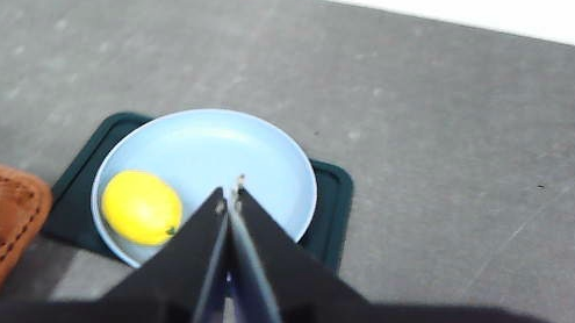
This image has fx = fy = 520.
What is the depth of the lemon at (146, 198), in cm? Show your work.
Real size ≈ 5.4 cm
Edges: (122, 236), (160, 179)
Size in pixels = √((160 − 122)² + (236 − 179)²) = 69 px
Depth = focal length × real size ÷ size in pixels = 520 × 5.4 ÷ 69 = 40.7 cm
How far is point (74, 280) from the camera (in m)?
0.43
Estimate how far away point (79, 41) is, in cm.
68.0
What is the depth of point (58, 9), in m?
0.73
